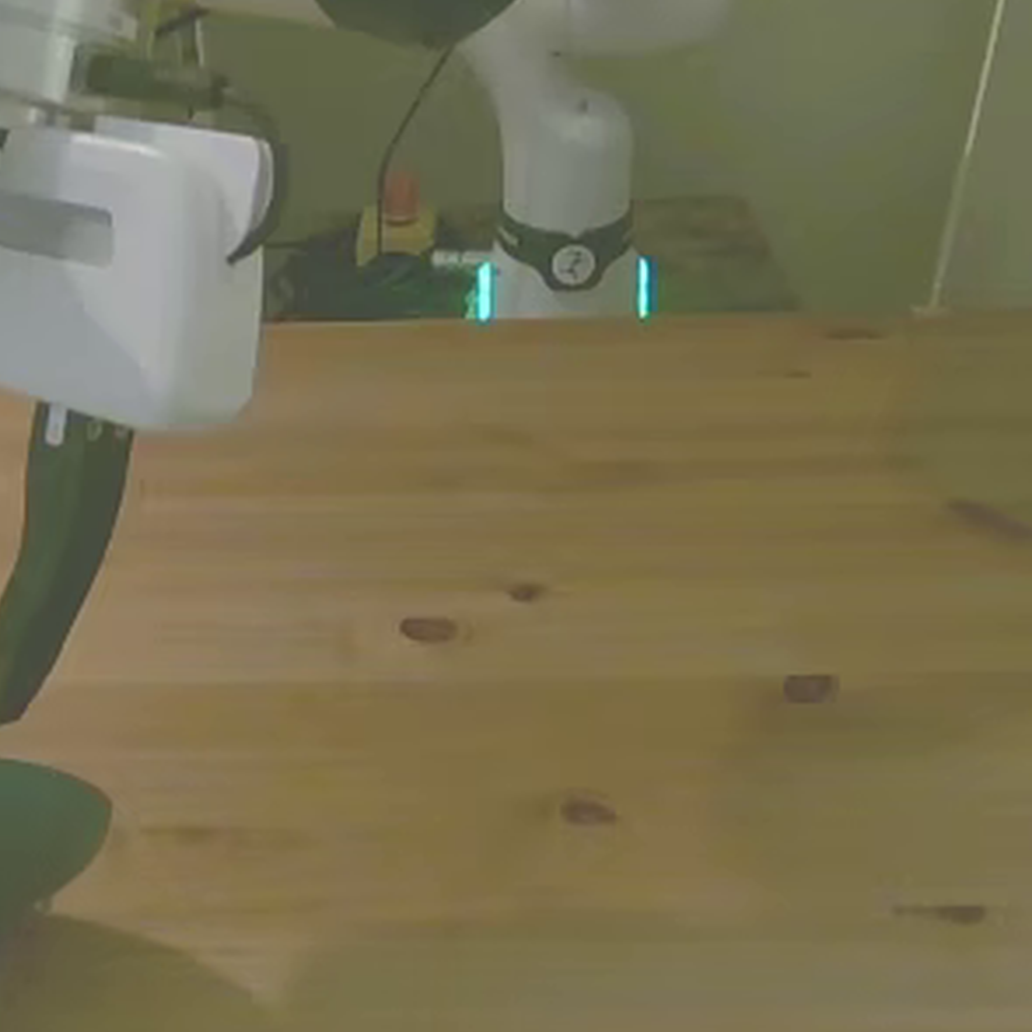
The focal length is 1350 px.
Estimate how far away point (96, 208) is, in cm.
35.8
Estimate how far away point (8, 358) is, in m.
0.371
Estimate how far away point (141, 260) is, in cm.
34.6
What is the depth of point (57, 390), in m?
0.363
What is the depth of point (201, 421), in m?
0.362
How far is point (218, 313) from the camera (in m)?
0.353
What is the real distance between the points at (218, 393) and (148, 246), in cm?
4.3
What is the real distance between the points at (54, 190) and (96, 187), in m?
0.017
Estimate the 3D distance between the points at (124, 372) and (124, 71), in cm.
8.4
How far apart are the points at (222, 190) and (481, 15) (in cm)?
13.1
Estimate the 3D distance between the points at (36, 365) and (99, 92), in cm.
7.7
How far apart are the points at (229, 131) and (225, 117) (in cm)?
0.4
